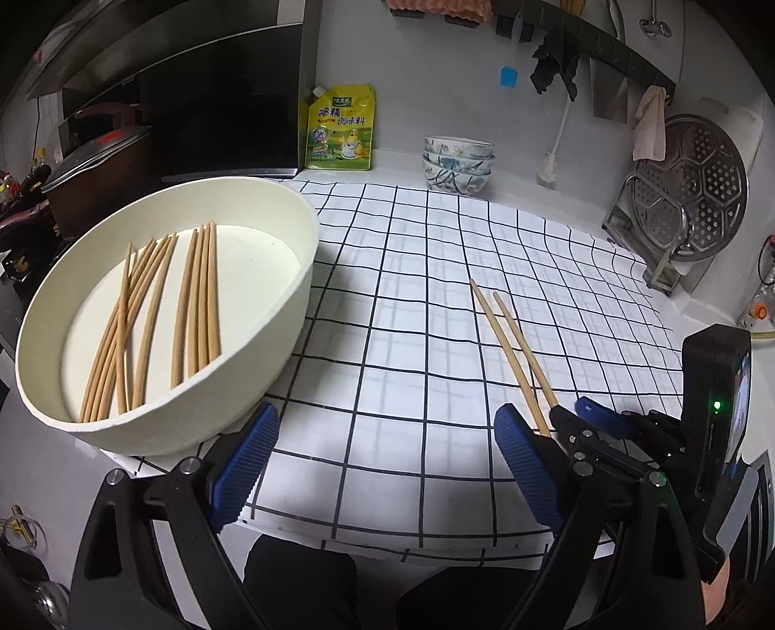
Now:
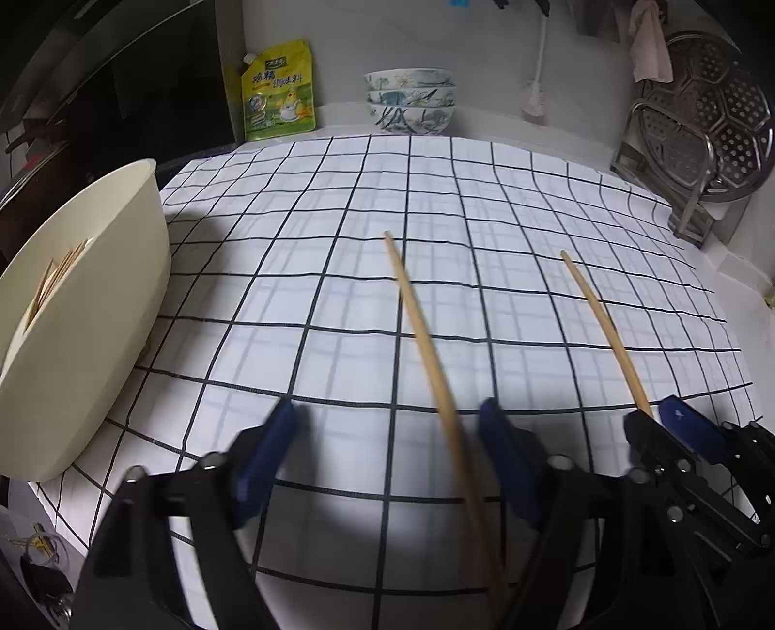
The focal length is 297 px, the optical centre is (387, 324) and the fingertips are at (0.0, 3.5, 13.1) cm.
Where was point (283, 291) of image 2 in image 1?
[402, 311]
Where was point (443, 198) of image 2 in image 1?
[488, 254]
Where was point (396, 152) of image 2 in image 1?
[449, 210]
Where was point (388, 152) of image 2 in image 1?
[443, 209]
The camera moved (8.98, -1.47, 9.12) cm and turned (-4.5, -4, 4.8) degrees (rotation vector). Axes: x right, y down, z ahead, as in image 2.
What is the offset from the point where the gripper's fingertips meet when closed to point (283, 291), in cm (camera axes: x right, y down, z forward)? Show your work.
Same point in image 1: (402, 311)
Lens distortion: small
With the camera's turn undone = (402, 311) rotated by (4.5, 4, -4.8) degrees = (421, 285)
Shift in x = 421 - 283 = 138 px
Pixels from centre = 421 - 387 = 34 px
Depth = (focal length · move right - pixels from centre · move ahead) / shift = (297 · 8.98 - 34 · 9.12) / 138 = (2667.06 - 310.08) / 138 = 2356.98 / 138 = 17.1 cm
Right of the camera ≈ -6.3 cm
Down from the camera ≈ -2.0 cm
From the fingertips = (right, down, depth) - fingertips = (-6.3, -2.0, 17.1) - (0.0, 3.5, 13.1) = (-6.3, -5.5, 4.0) cm
Between the fingers? no
